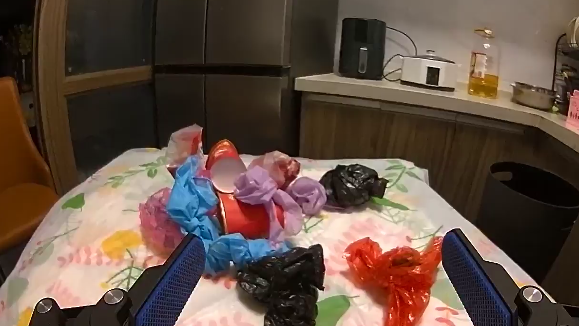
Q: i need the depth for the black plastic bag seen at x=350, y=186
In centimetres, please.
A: 45.1 centimetres
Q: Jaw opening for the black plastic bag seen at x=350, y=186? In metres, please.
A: 0.092 metres
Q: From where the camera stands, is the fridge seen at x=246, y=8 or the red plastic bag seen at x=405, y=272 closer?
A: the red plastic bag
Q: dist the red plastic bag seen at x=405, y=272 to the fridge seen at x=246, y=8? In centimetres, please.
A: 102.0 centimetres
